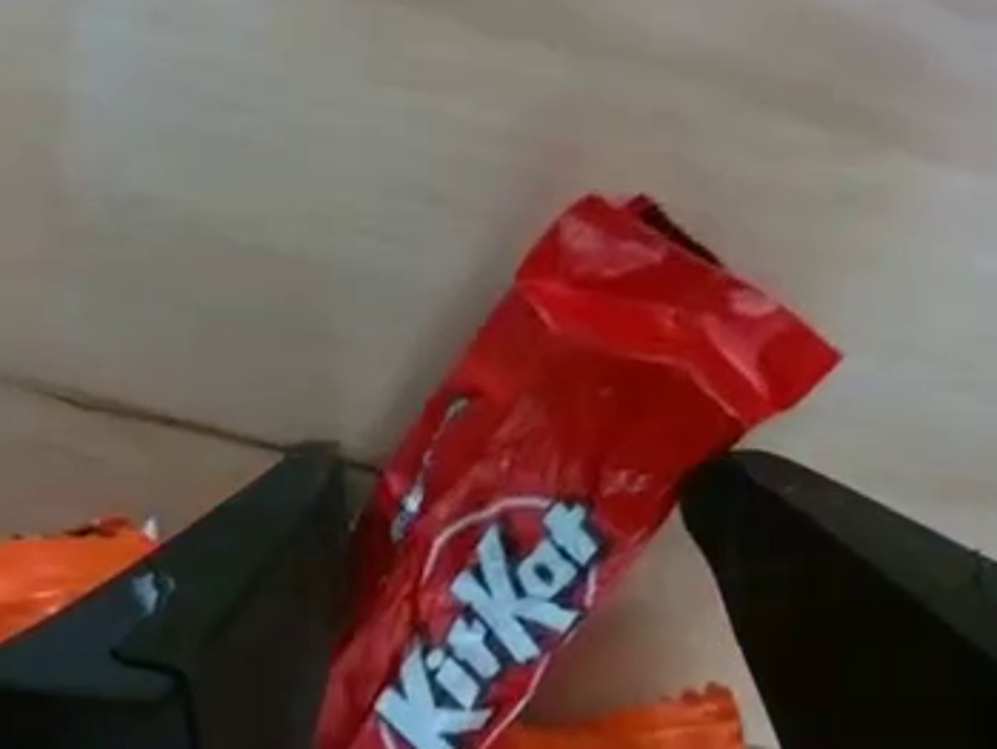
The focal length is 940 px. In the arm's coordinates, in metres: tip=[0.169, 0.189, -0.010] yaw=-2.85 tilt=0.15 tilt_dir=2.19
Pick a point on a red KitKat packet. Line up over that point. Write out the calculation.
Red KitKat packet: pixel (538, 536)
Going straight down, the gripper lands at: (553, 488)
Offset right in the picture ≈ -0.003 m
Offset up in the picture ≈ 0.004 m
Picture right, in the arm's axes = (cos(yaw), sin(yaw)) = (cos(-2.85), sin(-2.85)) = (-0.958, -0.287)
Picture up, in the arm's axes = (-sin(yaw), cos(yaw)) = (0.287, -0.958)
Move = offset right × picture right + offset up × picture up = -0.003 × (-0.958, -0.287) + 0.004 × (0.287, -0.958) = (0.004, -0.003) m
New position = tip + move = (0.169, 0.189) + (0.004, -0.003) = (0.173, 0.186) m
Distance to move = √(0.004² + (-0.003)²) = 0.005 m
Lined up already (within 0.02 m)? 0.005 < 0.02, so yes
